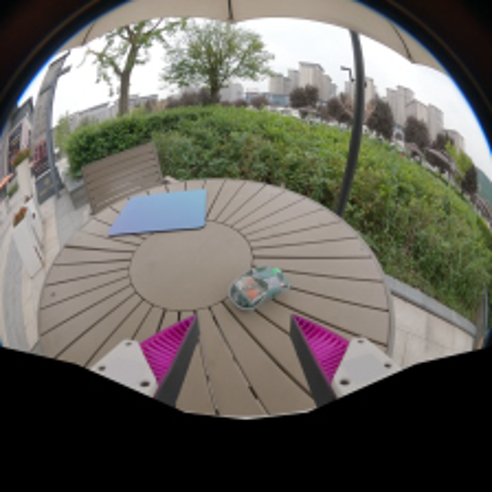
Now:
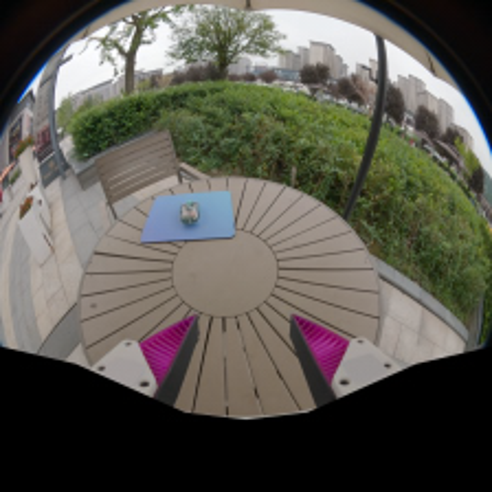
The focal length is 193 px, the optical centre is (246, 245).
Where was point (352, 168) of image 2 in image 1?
[341, 176]
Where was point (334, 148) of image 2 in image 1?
[322, 159]
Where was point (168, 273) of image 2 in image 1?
[127, 263]
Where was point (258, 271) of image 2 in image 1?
[227, 260]
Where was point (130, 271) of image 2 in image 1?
[92, 262]
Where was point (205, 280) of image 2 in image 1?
[164, 269]
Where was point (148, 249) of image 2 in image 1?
[113, 241]
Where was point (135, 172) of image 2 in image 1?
[119, 183]
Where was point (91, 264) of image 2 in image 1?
[59, 257]
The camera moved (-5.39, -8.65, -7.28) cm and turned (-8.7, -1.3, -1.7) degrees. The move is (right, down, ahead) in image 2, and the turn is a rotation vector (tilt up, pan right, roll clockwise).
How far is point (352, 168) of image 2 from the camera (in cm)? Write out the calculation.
Same point in image 1: (341, 176)
Lens distortion: too large to triangulate
Depth ≈ 132.1 cm
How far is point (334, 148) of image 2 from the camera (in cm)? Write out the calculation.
Same point in image 1: (322, 159)
Lens distortion: too large to triangulate
Depth ≈ 138.6 cm
